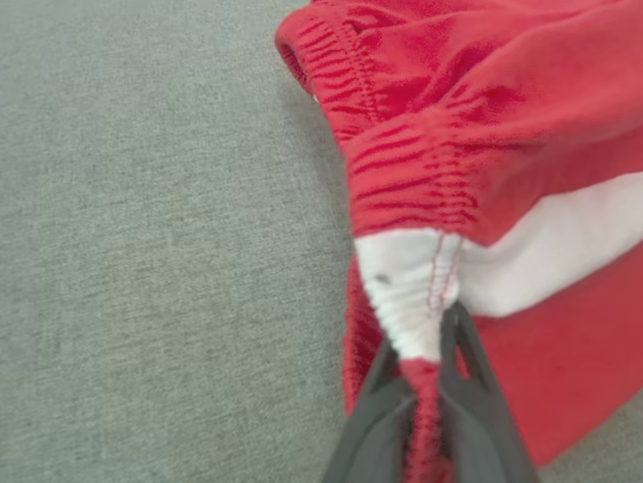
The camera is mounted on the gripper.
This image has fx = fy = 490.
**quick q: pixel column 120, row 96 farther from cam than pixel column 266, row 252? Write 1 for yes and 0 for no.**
1

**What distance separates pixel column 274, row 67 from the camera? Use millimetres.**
242

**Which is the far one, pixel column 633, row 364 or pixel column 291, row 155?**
pixel column 291, row 155

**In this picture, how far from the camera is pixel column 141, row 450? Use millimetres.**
133

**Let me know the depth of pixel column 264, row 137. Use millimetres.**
207

